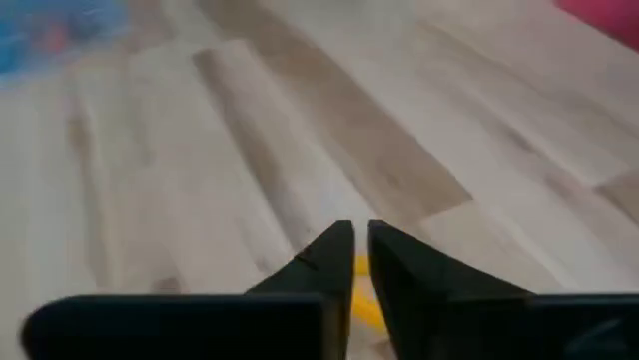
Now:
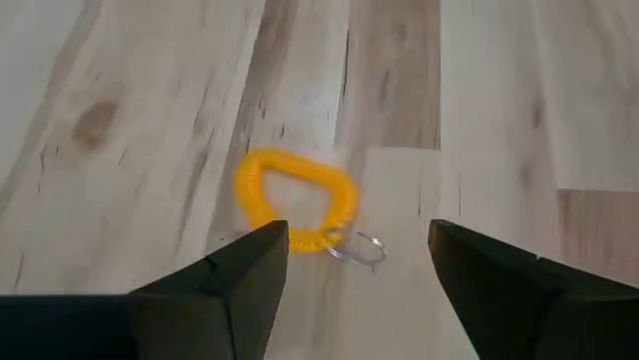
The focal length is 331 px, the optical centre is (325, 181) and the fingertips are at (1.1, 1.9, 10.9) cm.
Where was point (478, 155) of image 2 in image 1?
[506, 188]
